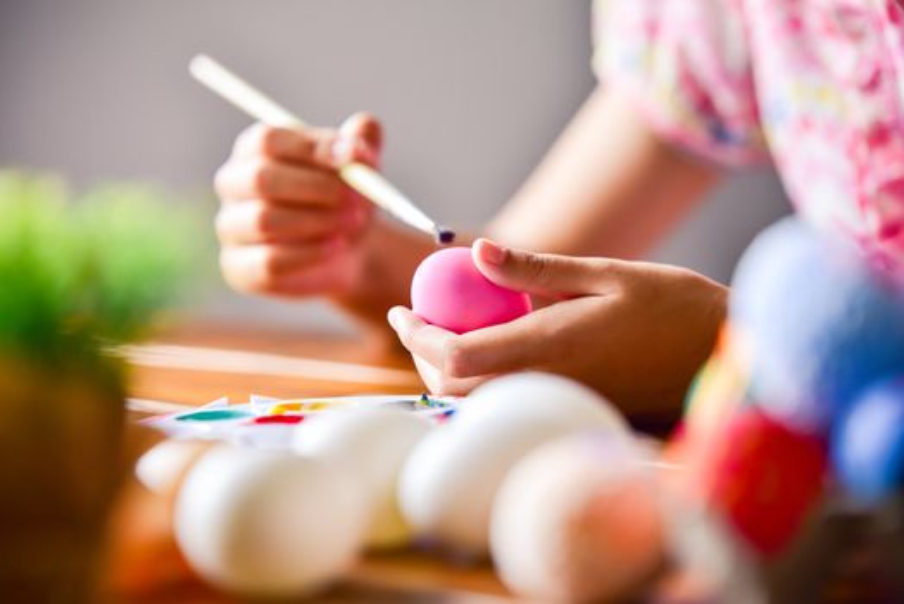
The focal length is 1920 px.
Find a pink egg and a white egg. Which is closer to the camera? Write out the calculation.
Pink egg: pixel (461, 294), depth ≈ 76.1 cm
White egg: pixel (492, 451), depth ≈ 57.3 cm
Depths: 57.3 < 76.1
Answer: white egg
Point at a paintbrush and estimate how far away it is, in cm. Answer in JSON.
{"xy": [285, 118], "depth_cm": 103.4}
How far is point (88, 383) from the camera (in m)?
0.517
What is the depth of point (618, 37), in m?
1.174
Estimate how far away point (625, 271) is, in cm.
78.5
